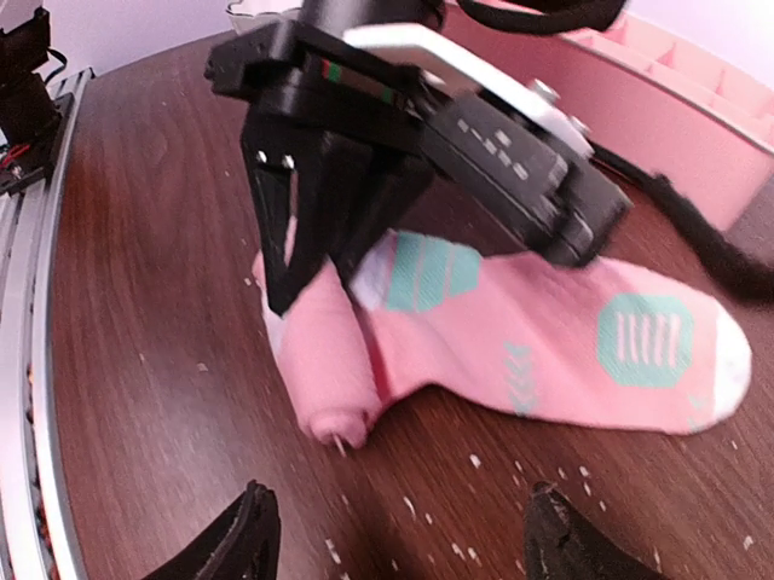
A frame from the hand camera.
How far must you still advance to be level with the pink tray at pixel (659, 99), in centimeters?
16.3
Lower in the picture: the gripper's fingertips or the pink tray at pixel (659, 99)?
the gripper's fingertips
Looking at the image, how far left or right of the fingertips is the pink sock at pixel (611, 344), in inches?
right 3.7
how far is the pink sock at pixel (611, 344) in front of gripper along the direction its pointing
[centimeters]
7.7
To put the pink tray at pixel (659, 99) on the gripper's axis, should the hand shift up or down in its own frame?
up
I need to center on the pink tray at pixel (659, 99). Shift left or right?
right
